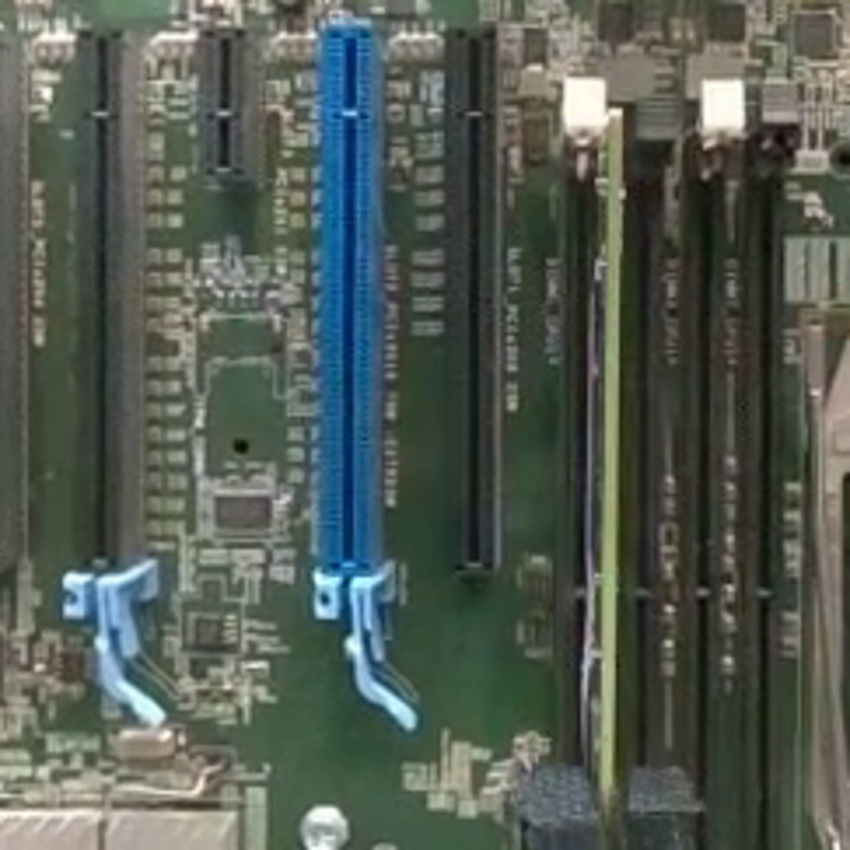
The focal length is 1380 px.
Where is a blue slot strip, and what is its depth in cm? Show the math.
Location: (355, 589)
Edges: (330, 26), (366, 697)
Span in the image = √((366 − 330)² + (697 − 26)²) = 672 px
Actual span ≈ 10.9 cm
Depth = focal length × actual span ÷ span in the image = 1380 × 10.9 ÷ 672 = 22.4 cm
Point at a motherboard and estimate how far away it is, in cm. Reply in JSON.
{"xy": [372, 302], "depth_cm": 22.9}
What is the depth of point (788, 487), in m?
0.233
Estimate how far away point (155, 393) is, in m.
0.236
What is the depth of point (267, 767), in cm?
23.5
